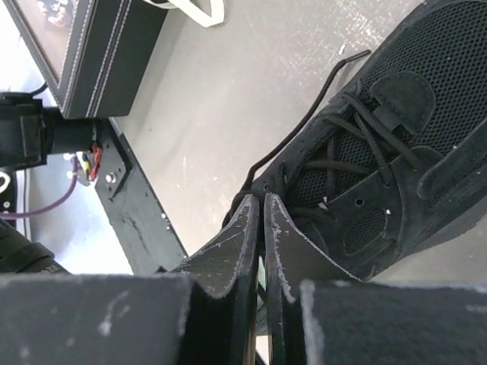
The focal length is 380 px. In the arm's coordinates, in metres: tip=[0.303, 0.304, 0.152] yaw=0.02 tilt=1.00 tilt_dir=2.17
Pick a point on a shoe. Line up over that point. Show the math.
Shoe: at (445, 122)
Going straight down, the gripper lands at: (324, 187)
Gap right in the picture ≈ 0.048 m
Gap up in the picture ≈ 0.031 m
Picture right, in the arm's axes = (cos(yaw), sin(yaw)) = (cos(0.02), sin(0.02)) = (1.000, 0.020)
Picture up, in the arm's axes = (-sin(yaw), cos(yaw)) = (-0.020, 1.000)
Move = gap right * picture right + gap up * picture up = 0.048 * (1.000, 0.020) + 0.031 * (-0.020, 1.000) = (0.047, 0.032) m
Goal = tip + move = (0.303, 0.304) + (0.047, 0.032) = (0.350, 0.336) m
Distance to move = sqrt(0.047^2 + 0.032^2) = 0.057 m
Lined up before the move (within 0.02 m)? 0.057 >= 0.02, so no
